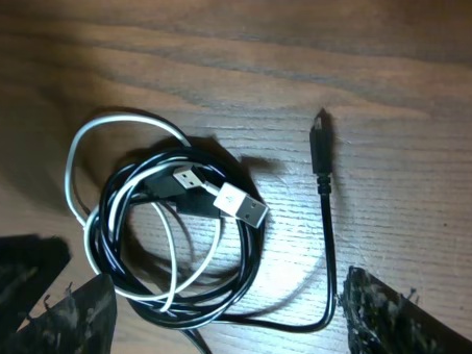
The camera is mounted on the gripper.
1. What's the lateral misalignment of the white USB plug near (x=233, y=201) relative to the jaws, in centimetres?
right: 0.5 centimetres
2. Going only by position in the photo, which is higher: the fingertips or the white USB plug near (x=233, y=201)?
the white USB plug near (x=233, y=201)
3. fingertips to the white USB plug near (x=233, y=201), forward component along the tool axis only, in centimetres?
8.0 centimetres
